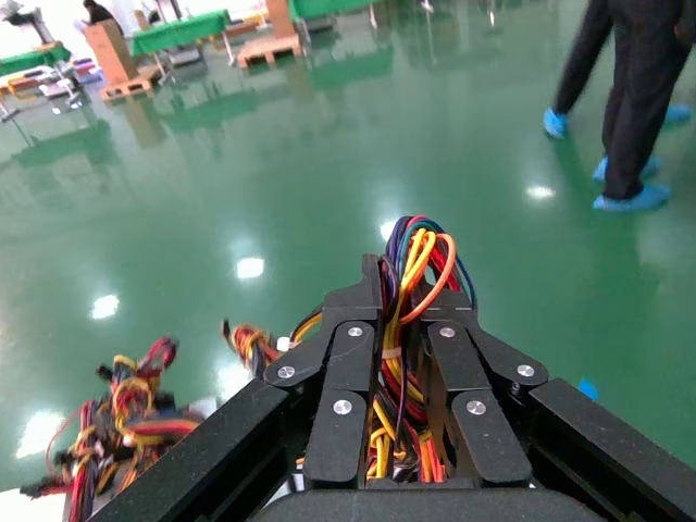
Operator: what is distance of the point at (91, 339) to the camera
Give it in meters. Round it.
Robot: From the viewpoint of this photo, the point at (91, 339) is 1.9 m away.
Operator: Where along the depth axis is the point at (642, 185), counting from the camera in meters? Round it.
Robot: The z-distance from the camera to the point at (642, 185) is 1.9 m.
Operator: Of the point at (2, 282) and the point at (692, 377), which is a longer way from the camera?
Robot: Of the two, the point at (2, 282) and the point at (692, 377), the farther is the point at (2, 282).
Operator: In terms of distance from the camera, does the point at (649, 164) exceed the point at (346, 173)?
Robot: Nope
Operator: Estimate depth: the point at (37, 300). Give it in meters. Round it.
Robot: From the viewpoint of this photo, the point at (37, 300) is 2.2 m away.
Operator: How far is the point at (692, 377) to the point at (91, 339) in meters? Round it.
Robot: The real-world distance between the point at (692, 377) and the point at (91, 339) is approximately 2.1 m.
